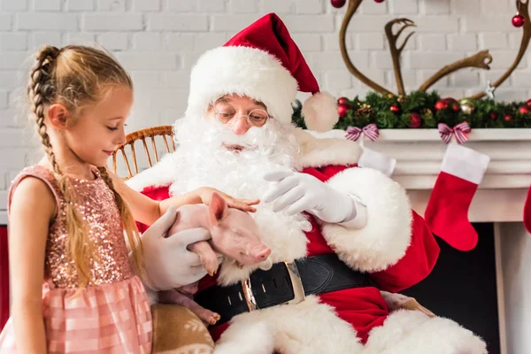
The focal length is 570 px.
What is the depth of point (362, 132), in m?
1.98
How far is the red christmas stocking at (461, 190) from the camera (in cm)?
200.2
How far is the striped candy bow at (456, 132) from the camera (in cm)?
200.4
